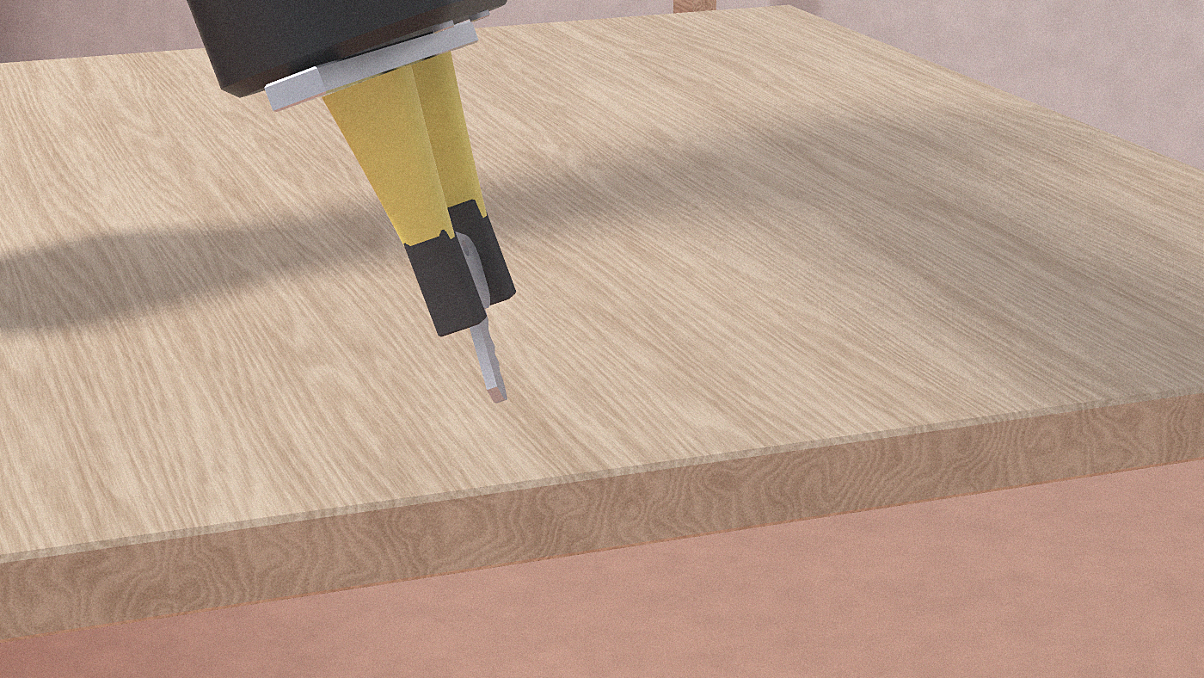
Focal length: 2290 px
**Using depth, how far is the surface at (441, 54) from the surface at (479, 336)? Roughly is fine.**
The distance is about 7 centimeters.

**i need the depth for the surface at (479, 336)
Roughly is fine.**
Looks like 53 centimeters.

**Is the surface at (1146, 295) nearer to the camera than the surface at (1035, 152), or the other way round?**
It looks like the surface at (1146, 295) is nearer.

**Determine whether the surface at (441, 54) is positioned at a distance of less than 40 centimeters from the camera. (yes/no)**
No

**So is the surface at (637, 151) further from the camera than 200 centimeters, would you say? (yes/no)**
No

**Tell me which of the surface at (1052, 224) and the surface at (810, 101) sits nearer to the lens.**
The surface at (1052, 224) is in front.

